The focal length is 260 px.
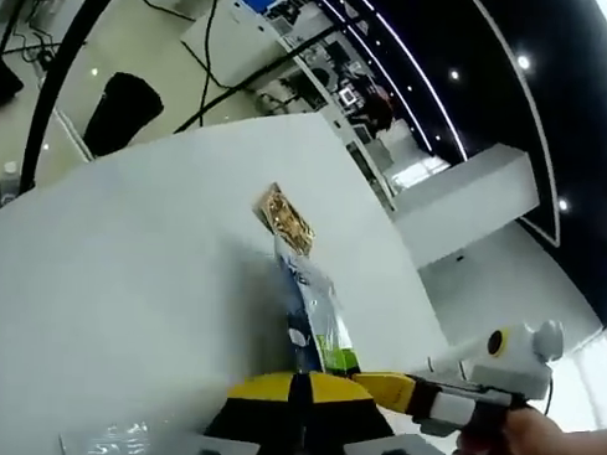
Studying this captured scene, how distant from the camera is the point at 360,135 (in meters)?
3.196

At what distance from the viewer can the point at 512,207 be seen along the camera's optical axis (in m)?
2.318

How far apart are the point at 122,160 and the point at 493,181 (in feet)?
10.164

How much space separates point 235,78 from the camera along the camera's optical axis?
2.170 meters

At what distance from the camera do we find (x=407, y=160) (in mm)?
6172

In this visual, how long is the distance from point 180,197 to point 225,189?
1.70 inches

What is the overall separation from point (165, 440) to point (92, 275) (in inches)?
2.45

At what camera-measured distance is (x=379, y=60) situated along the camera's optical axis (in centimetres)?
489.8

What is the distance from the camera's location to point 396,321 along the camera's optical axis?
38.8 centimetres

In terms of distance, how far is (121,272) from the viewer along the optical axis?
0.079 meters

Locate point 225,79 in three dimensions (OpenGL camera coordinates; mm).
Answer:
(-710, 1391, -2090)

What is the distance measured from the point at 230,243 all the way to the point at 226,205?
0.094ft

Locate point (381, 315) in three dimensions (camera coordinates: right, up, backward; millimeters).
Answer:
(107, -118, -332)

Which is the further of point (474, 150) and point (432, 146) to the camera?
point (432, 146)

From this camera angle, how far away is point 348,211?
44.6cm

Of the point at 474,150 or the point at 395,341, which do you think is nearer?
the point at 395,341

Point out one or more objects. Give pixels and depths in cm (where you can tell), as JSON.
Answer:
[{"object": "black stand pole", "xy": [47, 98]}, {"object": "small gold sachet", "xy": [286, 216], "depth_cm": 22.1}, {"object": "pouch", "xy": [308, 316]}, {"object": "black bin", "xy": [122, 112], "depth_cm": 72.9}, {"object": "clear plastic wrapper", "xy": [121, 448]}]

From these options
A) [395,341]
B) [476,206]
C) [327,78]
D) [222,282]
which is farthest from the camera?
[327,78]
